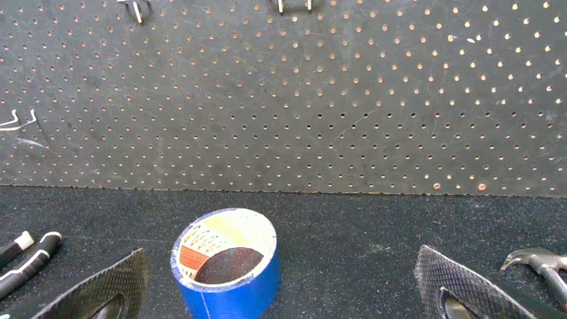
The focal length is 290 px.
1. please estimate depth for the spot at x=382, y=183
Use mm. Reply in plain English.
Measured from the camera, the spot at x=382, y=183 is 364 millimetres away.
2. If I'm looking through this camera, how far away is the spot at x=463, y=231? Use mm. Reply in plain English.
In camera coordinates, the spot at x=463, y=231 has a depth of 306 millimetres.
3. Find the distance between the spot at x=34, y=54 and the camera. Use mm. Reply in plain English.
Measured from the camera, the spot at x=34, y=54 is 346 millimetres away.
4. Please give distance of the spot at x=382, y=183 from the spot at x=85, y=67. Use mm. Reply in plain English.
As the crow flies, the spot at x=382, y=183 to the spot at x=85, y=67 is 389 millimetres.
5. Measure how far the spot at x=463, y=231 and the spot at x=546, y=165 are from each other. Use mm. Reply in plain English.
In the real scene, the spot at x=463, y=231 and the spot at x=546, y=165 are separated by 131 millimetres, point to point.
